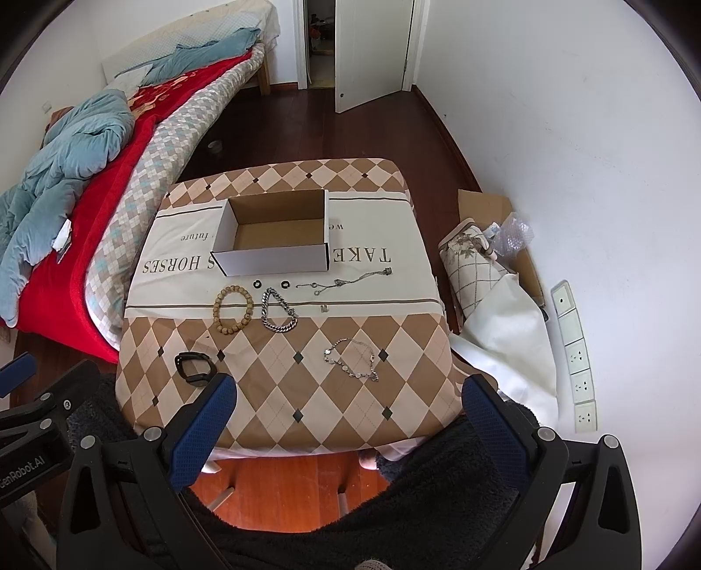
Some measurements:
Question: How far from the camera would you say pixel [295, 231] is in meters?
Answer: 0.472

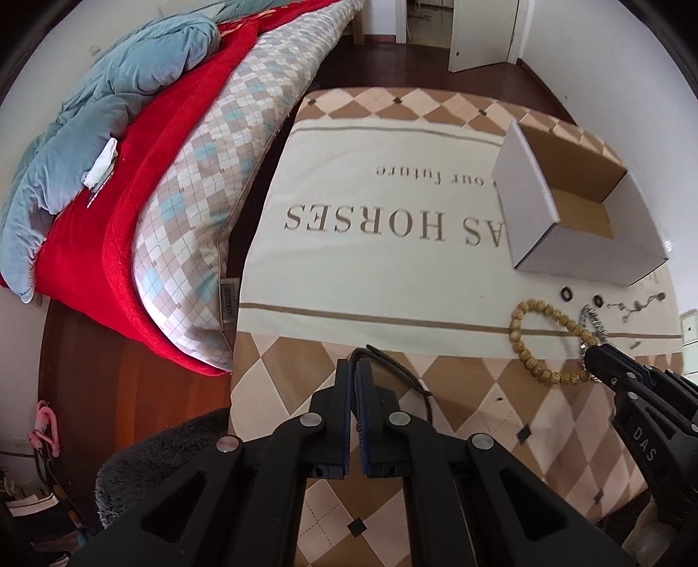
Question: How far from the camera would you say pixel [473, 271] is in meters?
Answer: 0.204

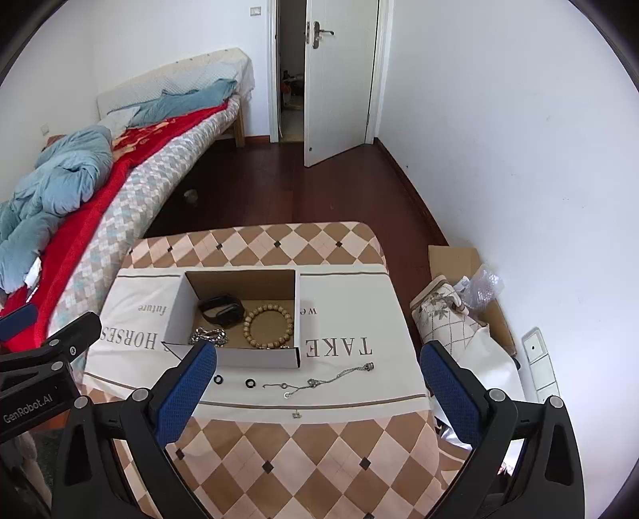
Question: How far from the camera would you say pixel [345, 466] is in meters?
Answer: 0.235

